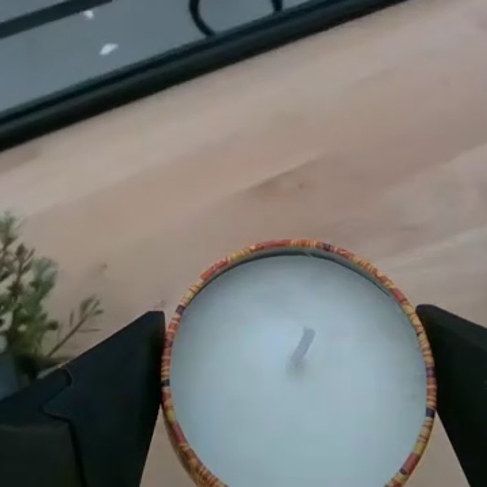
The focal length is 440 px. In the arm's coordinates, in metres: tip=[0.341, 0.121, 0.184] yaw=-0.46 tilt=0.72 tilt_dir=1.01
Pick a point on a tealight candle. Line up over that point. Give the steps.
Tealight candle: at (298, 372)
Going straight down, the gripper lands at: (285, 324)
Offset right in the image ≈ 0.001 m
Offset up in the image ≈ -0.013 m
Image right, in the arm's axes = (cos(yaw), sin(yaw)) = (cos(-0.46), sin(-0.46)) = (0.896, -0.444)
Image up, in the arm's axes = (-sin(yaw), cos(yaw)) = (0.444, 0.896)
Move = offset right · image right + offset up · image up = 0.001 · (0.896, -0.444) + (-0.013) · (0.444, 0.896) = (-0.005, -0.012) m
Target = tip + move = (0.341, 0.121) + (-0.005, -0.012) = (0.336, 0.109) m
Distance to move = √((-0.005)² + (-0.012)²) = 0.013 m
Lined up before the move (within 0.02 m)? 0.013 < 0.02, so yes
